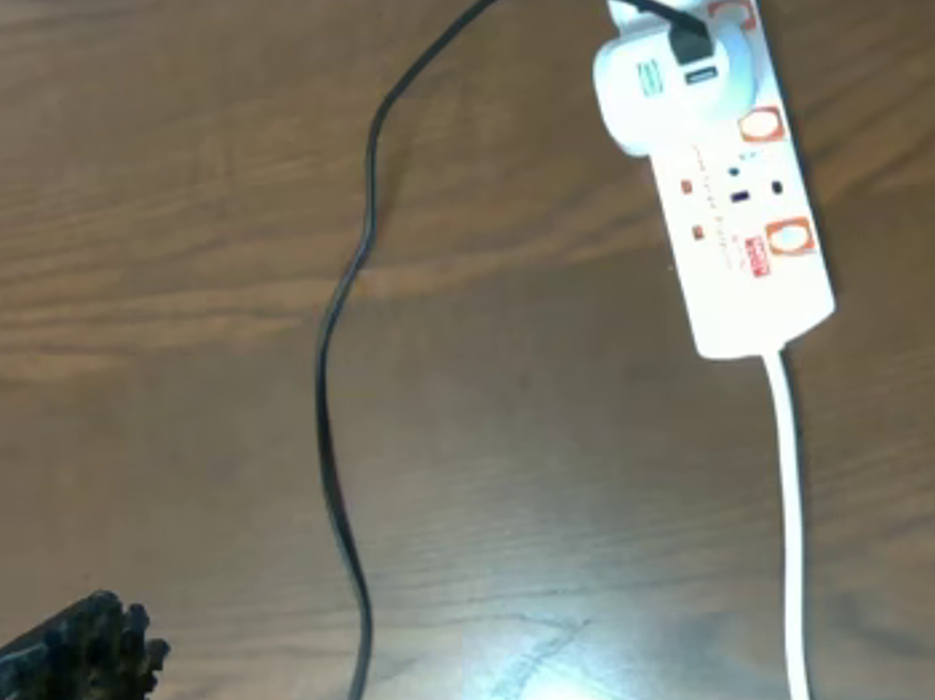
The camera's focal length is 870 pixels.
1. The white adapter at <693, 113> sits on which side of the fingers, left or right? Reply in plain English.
That's right.
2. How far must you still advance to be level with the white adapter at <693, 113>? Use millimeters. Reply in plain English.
Approximately 307mm.
